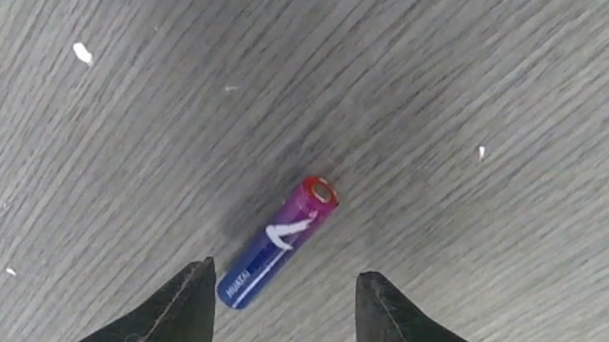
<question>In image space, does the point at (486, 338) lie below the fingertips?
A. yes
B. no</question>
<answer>A. yes</answer>
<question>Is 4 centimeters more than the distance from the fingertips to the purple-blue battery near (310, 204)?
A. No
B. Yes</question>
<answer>B. Yes</answer>
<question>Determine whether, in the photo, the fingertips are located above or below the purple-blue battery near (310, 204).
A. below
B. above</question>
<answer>A. below</answer>
